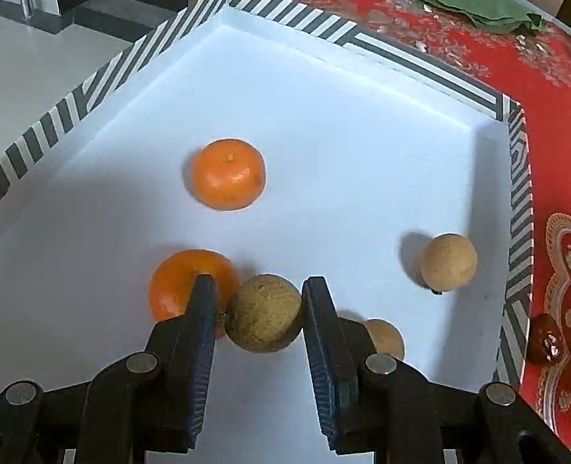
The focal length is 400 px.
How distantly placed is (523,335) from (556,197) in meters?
0.16

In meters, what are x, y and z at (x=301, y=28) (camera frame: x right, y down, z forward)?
(0.013, -0.138, 0.248)

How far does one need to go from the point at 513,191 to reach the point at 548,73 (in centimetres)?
28.0

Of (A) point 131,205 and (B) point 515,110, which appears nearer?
(A) point 131,205

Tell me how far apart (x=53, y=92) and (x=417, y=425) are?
153.8cm

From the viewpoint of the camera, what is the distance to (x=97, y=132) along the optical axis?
18.9cm

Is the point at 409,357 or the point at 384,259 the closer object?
the point at 409,357

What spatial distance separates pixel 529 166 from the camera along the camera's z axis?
0.19 metres

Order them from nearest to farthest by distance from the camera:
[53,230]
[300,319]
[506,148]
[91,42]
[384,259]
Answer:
[300,319], [53,230], [384,259], [506,148], [91,42]

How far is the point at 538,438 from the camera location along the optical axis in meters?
0.06

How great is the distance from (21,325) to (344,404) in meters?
0.13

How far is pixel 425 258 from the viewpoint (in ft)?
0.56

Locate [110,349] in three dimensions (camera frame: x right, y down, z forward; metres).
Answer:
(-0.066, 0.046, 0.139)

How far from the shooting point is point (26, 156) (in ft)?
0.48

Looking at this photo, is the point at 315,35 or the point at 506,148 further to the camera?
the point at 315,35

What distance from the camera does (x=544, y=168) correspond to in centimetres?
25.7

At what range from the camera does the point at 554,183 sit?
0.25 meters

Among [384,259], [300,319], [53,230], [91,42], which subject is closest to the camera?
[300,319]

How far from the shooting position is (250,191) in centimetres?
17.2

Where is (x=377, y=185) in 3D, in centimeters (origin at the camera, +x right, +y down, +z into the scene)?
(4.9, -2.4, 20.9)

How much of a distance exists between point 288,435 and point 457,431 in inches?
3.20

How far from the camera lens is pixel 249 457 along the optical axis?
0.13 m

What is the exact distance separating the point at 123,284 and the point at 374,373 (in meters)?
0.11
